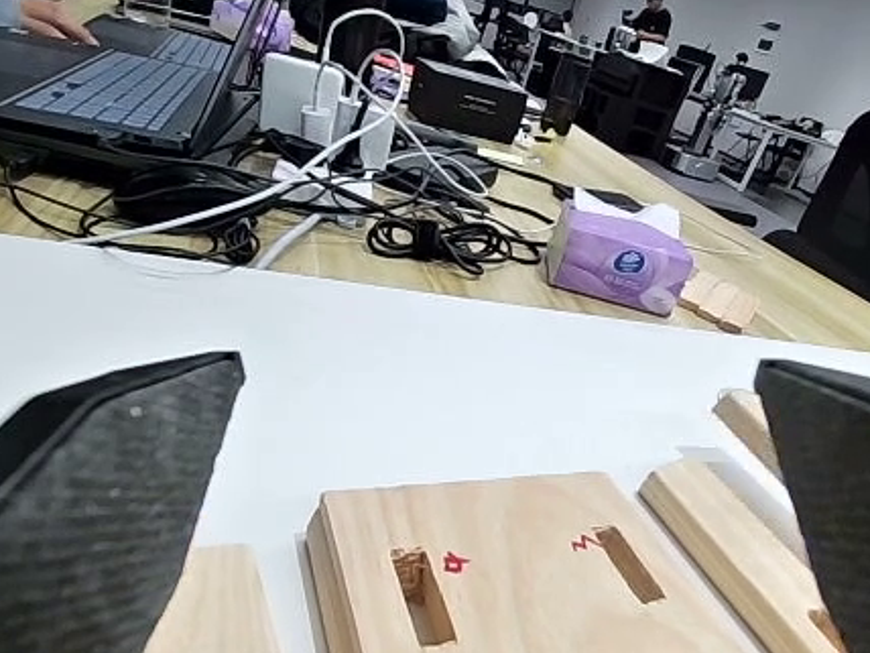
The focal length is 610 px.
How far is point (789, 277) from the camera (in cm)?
94.8
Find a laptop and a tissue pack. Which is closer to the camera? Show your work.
Laptop: at (163, 90), depth ≈ 64.3 cm
Tissue pack: at (606, 257), depth ≈ 57.7 cm
Compare the depths: 57.7 < 64.3
Answer: tissue pack
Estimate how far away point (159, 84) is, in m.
0.659
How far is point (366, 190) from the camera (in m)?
0.614
